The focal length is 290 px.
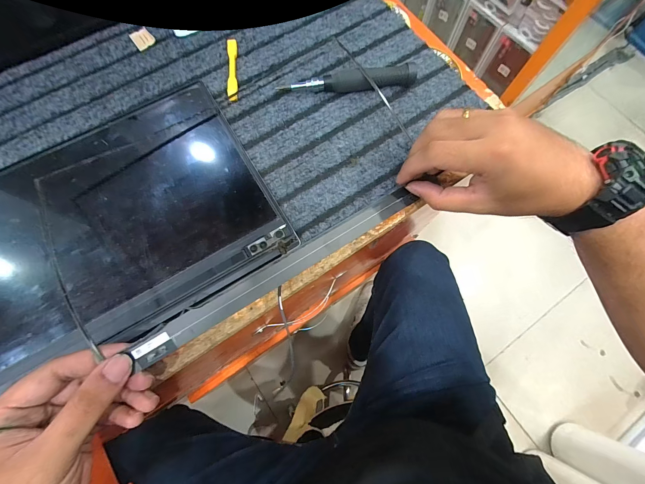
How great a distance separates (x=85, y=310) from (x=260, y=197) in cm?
17.3

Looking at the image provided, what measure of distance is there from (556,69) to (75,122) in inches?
73.75

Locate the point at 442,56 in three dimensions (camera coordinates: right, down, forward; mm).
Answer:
(138, -213, 331)

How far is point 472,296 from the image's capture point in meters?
1.053

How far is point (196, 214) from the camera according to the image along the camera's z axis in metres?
0.266

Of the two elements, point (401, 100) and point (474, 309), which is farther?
point (474, 309)

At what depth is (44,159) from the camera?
0.922 ft

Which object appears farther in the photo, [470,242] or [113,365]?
[470,242]

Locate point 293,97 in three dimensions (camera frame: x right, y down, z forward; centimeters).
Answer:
(-3.1, -15.5, 30.9)

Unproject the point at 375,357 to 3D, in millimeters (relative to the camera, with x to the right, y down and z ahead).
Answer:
(92, 200, 498)

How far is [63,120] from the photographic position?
29.9cm

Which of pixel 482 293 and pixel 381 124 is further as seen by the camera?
pixel 482 293

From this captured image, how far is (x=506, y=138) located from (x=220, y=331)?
0.265 meters

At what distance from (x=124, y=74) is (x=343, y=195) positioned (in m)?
0.280

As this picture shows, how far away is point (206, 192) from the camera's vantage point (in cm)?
27.2

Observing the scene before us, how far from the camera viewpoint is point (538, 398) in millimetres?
926

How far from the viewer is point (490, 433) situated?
15.53 inches

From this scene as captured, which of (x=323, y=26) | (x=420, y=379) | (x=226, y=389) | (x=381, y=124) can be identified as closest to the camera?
(x=381, y=124)

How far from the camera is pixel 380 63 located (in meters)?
0.324

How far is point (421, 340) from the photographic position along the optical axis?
45.2 cm

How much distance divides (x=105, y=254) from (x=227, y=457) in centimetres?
36.8

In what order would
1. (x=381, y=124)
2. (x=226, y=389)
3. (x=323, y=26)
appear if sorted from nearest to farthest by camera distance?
(x=381, y=124)
(x=323, y=26)
(x=226, y=389)

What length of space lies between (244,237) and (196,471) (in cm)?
37.7
